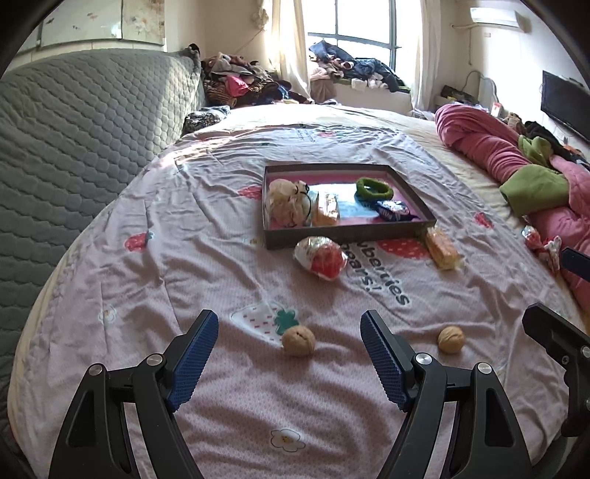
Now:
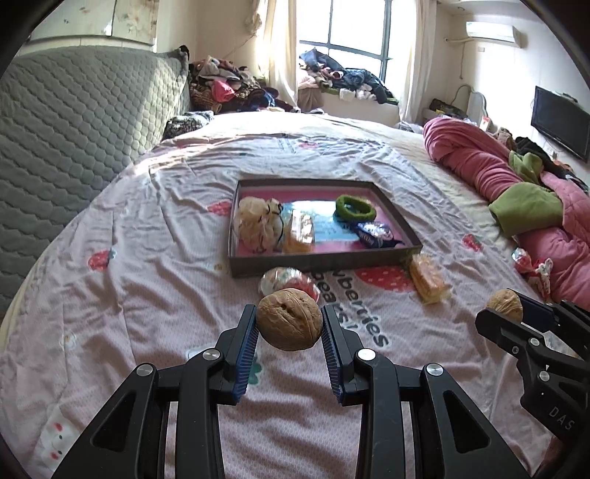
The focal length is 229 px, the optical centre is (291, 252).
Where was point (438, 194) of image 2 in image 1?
[451, 177]
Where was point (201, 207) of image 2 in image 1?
[232, 192]
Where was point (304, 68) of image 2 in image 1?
[315, 60]
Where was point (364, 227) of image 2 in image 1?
[383, 203]
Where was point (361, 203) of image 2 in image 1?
[379, 184]
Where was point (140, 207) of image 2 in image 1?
[171, 194]
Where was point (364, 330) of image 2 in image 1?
[388, 291]
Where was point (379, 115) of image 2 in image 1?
[392, 104]
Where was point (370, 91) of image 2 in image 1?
[381, 80]
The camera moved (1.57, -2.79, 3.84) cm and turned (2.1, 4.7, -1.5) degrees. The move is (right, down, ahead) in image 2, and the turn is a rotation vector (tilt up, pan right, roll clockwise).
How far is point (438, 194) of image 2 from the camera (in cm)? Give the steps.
In image 1: (451, 177)
Lens distortion: too large to triangulate
Depth ~ 55.3 cm
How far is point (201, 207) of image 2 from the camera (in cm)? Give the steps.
In image 1: (232, 192)
Lens distortion: too large to triangulate
Depth ~ 41.7 cm
